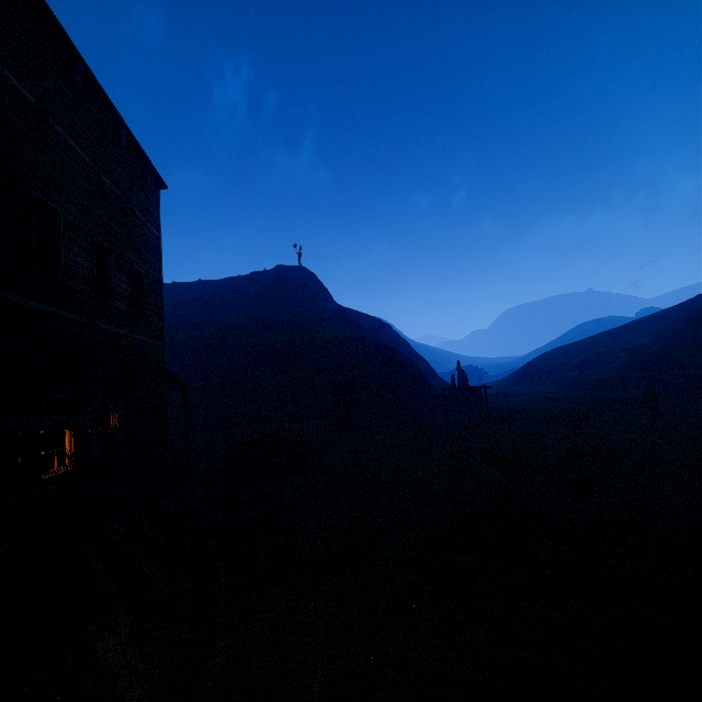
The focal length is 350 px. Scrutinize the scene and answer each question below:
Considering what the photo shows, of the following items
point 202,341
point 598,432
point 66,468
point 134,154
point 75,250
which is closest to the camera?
point 66,468

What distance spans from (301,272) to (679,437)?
45.5 meters

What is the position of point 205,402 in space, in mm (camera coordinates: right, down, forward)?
(-9342, 3279, 22562)

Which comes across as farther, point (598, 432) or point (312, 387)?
point (312, 387)

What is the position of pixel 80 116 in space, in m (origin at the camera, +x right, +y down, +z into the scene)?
(-6.45, -5.58, 8.37)

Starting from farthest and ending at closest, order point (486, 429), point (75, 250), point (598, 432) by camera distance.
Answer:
point (486, 429)
point (598, 432)
point (75, 250)

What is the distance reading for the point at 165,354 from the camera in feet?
41.1

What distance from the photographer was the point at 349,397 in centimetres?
2312

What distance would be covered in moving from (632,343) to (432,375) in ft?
73.6

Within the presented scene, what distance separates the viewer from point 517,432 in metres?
16.7

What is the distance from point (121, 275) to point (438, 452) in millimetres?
12251

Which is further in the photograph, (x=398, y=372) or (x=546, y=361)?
(x=546, y=361)

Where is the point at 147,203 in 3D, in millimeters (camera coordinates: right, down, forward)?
(-6970, -5054, 12023)

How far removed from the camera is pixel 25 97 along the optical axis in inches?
260

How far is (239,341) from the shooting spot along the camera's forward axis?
31672 millimetres

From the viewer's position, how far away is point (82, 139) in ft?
27.6

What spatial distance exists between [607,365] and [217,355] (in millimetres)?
38436

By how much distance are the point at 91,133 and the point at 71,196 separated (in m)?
2.27

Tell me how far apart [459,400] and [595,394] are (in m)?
15.5

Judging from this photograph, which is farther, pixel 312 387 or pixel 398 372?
pixel 398 372

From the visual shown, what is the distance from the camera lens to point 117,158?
10.1 meters

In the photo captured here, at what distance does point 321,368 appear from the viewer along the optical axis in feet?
88.6

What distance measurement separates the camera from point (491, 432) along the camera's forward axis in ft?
57.2
